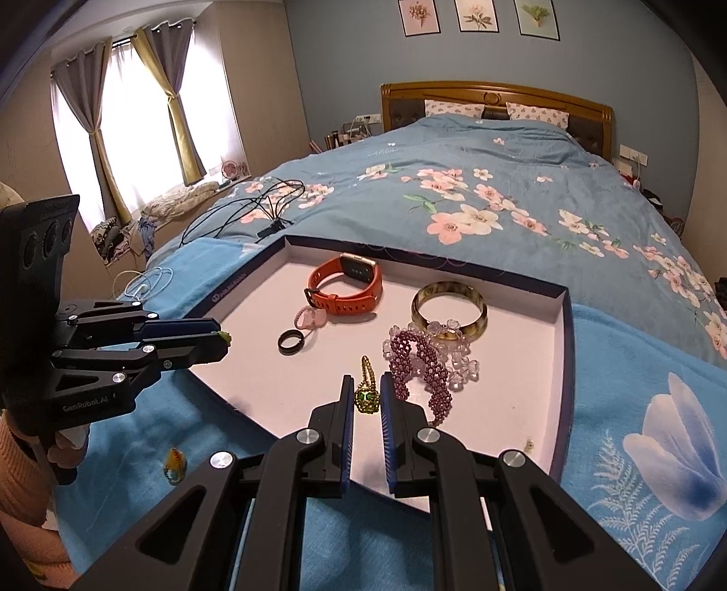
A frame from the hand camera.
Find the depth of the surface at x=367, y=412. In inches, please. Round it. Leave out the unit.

5

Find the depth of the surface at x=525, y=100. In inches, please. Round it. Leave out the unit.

48

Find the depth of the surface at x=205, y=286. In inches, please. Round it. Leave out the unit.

12

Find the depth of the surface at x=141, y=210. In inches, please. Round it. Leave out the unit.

63

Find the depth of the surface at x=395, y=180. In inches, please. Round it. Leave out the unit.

23

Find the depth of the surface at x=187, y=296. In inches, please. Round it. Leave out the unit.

11

